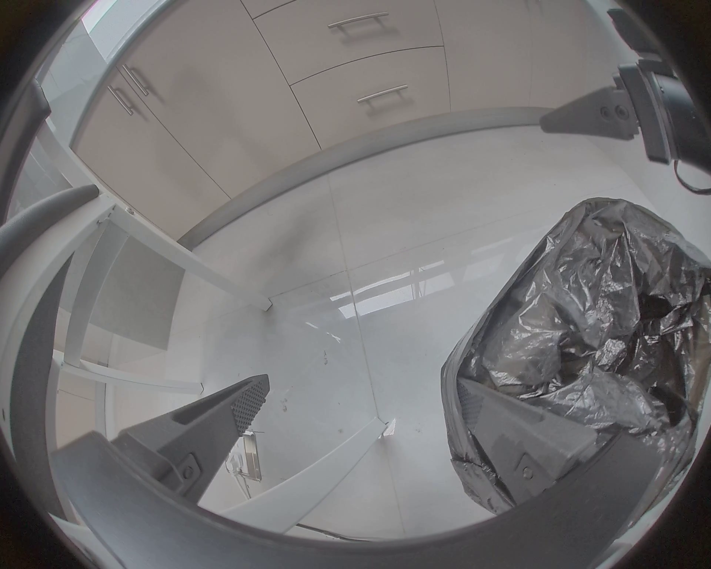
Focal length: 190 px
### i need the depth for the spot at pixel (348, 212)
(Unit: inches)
I'd say 20.6 inches.

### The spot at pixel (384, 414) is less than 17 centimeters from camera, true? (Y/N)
N

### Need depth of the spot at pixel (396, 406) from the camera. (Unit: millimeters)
About 286 millimeters.

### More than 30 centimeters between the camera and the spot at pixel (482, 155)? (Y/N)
Y

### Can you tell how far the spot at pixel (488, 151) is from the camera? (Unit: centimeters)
47.8 centimeters from the camera.

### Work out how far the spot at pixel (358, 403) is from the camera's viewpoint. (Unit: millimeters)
It's about 306 millimeters away.

